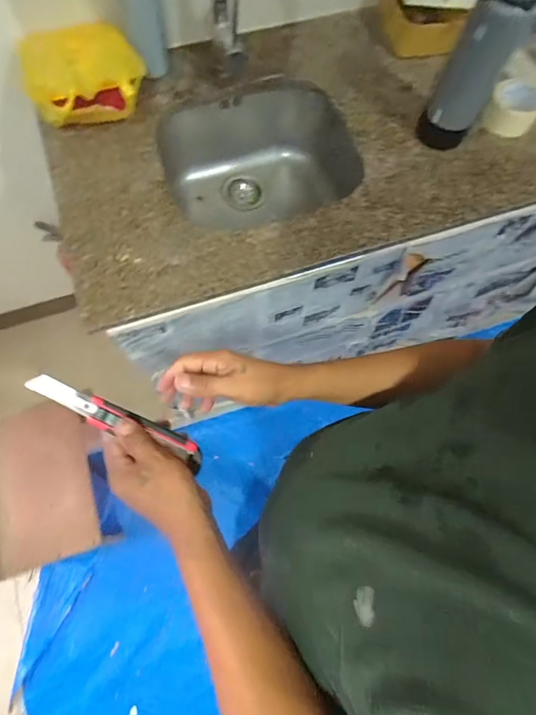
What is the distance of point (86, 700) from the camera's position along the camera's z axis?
1.20 meters

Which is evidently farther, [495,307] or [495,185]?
[495,307]

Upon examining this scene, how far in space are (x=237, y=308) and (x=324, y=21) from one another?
24.80 inches

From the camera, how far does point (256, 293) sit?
73.8 centimetres

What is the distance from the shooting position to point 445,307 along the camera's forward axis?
1.26 m

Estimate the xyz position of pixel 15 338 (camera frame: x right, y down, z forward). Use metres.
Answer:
(-0.953, -0.072, 1.470)

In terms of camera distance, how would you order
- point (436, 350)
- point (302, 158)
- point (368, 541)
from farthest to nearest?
point (302, 158) > point (436, 350) > point (368, 541)

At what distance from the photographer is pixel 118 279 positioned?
677 mm

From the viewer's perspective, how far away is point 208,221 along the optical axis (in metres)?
1.03

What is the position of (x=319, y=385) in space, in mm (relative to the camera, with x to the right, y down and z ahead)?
(57, 31, 451)

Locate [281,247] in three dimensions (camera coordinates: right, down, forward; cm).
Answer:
(2.2, -19.4, 70.3)

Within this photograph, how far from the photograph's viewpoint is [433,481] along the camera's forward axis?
0.25 m

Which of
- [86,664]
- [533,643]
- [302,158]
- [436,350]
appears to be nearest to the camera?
[533,643]

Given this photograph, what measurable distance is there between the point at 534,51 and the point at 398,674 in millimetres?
1076

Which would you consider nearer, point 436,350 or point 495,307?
point 436,350

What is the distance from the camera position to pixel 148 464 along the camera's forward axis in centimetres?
38.9

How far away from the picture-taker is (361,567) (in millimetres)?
257

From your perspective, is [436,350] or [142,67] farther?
[142,67]

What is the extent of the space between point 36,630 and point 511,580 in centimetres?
156.0

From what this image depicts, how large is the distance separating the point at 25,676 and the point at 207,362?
1436mm

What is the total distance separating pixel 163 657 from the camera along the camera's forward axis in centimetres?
130.8

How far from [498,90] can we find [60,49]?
32.92 inches

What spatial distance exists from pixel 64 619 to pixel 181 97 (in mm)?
1517
